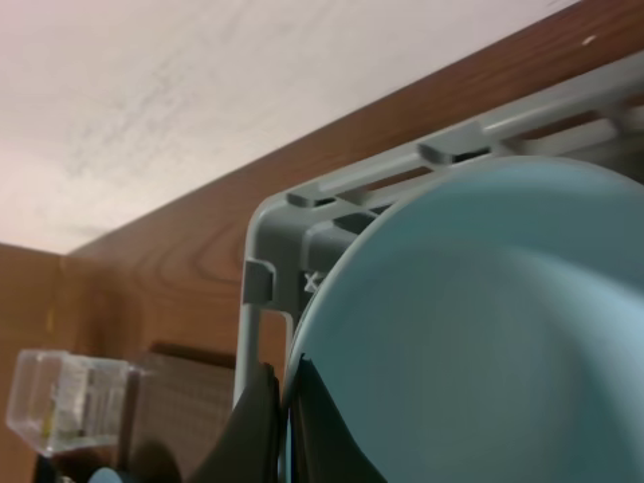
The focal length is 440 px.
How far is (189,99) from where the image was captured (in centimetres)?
37.3

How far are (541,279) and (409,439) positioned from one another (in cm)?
6.2

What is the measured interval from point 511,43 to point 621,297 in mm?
217

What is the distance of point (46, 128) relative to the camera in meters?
0.427

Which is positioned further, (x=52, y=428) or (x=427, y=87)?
(x=52, y=428)

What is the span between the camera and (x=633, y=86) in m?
0.167

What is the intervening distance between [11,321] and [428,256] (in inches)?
46.14

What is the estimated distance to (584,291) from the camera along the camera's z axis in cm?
13.9

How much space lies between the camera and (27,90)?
36.3cm

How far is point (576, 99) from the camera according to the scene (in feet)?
0.565

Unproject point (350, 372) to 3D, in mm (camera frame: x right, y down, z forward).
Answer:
(8, 36, 121)

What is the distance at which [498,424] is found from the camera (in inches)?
5.55

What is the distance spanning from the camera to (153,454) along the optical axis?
1.684 feet

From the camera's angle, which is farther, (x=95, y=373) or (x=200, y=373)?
(x=95, y=373)

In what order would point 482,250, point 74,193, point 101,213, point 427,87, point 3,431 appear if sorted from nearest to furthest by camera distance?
1. point 482,250
2. point 427,87
3. point 74,193
4. point 101,213
5. point 3,431

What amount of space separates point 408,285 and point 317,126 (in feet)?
1.025

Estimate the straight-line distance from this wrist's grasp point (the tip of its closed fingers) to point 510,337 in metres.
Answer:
0.082

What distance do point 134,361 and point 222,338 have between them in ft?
0.742

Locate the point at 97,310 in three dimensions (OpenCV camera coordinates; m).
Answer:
(-0.425, 0.131, 0.783)

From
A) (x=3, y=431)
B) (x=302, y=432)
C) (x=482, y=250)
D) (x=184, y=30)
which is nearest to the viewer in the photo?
(x=302, y=432)

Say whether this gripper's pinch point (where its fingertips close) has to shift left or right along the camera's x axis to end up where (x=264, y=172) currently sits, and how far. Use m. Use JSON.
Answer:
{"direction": "left", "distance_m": 0.052}

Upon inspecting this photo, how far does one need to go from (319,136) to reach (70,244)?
0.810 meters

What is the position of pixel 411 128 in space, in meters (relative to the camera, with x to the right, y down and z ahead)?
(0.067, -0.086, 0.339)

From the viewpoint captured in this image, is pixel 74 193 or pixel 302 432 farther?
pixel 74 193

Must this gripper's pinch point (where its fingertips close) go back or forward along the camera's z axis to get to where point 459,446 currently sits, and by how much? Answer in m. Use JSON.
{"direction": "forward", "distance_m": 0.043}

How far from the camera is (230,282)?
0.473 m

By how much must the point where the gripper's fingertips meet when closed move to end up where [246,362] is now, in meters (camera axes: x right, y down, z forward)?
(-0.038, 0.042, 0.175)
